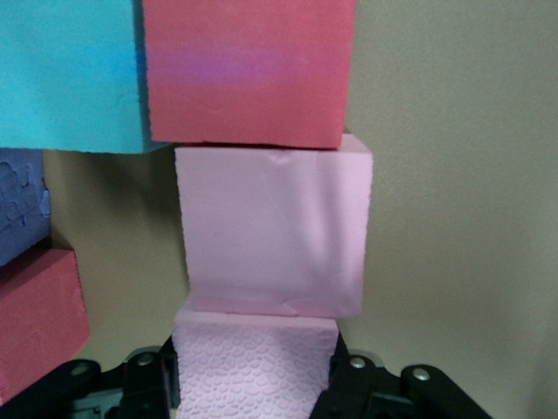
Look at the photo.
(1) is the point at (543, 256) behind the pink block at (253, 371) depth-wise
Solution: Yes
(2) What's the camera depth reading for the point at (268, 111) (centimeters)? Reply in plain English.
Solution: 9.9 cm or so.
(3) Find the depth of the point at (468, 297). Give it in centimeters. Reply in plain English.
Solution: The camera is 17.8 cm from the point at (468, 297).
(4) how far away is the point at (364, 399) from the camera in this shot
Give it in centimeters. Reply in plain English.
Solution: 9.0 cm.
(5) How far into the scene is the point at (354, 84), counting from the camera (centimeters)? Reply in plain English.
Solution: Around 14.9 cm.
